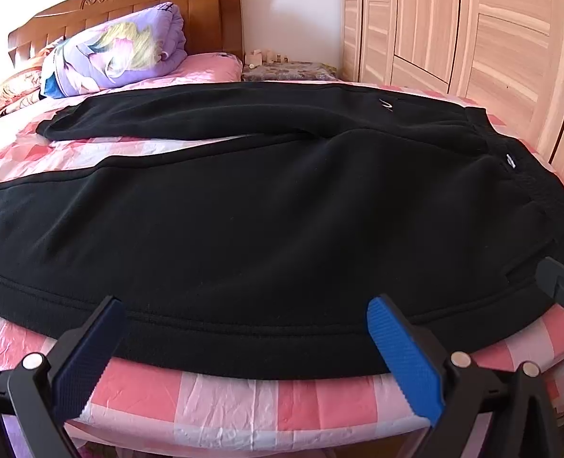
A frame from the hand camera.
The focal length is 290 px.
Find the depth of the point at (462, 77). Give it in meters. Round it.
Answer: 0.60 meters.
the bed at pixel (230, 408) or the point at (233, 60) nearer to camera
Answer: The bed at pixel (230, 408).
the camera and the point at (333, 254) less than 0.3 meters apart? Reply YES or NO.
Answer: YES.
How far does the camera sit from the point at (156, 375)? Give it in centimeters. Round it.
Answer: 15 centimeters.
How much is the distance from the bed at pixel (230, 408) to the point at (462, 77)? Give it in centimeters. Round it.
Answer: 86 centimeters.
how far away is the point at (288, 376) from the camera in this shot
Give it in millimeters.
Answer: 156 millimeters.
